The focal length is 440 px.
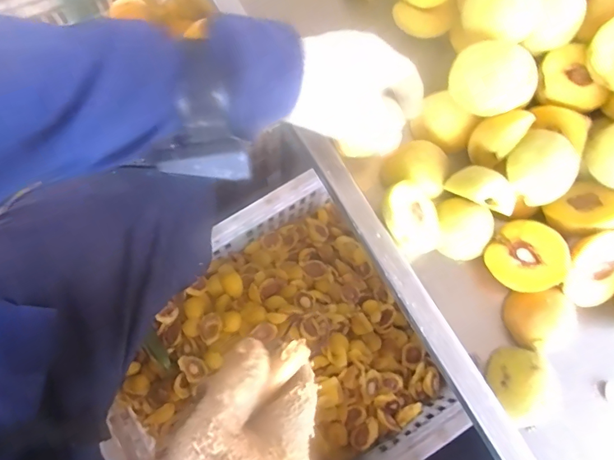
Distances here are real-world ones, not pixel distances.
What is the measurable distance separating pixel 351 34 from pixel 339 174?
0.114 metres

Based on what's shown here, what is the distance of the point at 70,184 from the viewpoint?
1.271 ft

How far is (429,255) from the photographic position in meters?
0.435

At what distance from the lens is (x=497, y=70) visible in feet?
1.306

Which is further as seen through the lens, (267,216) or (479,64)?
(267,216)

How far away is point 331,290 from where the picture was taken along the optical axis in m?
0.646

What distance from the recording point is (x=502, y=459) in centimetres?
34.3

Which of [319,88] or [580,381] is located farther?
[580,381]

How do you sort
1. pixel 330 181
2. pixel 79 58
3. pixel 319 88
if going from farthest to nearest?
pixel 330 181 > pixel 319 88 > pixel 79 58

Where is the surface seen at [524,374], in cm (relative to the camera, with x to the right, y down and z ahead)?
(18.3, 12.2, 38.1)

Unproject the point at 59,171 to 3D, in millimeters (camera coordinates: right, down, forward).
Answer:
(-164, -39, 280)

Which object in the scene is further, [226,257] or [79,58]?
[226,257]

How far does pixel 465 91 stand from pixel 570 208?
146 millimetres

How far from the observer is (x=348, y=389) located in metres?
0.569

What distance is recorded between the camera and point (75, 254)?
14.63 inches

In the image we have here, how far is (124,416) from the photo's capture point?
1.861ft

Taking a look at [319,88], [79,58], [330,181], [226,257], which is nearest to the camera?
[79,58]

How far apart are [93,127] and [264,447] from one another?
0.726ft

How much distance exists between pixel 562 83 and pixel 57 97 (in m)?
0.429

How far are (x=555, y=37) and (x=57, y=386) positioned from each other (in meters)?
0.546

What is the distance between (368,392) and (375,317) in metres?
0.101

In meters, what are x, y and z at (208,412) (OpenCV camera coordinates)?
(-0.061, 0.111, 0.262)

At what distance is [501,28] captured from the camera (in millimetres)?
401
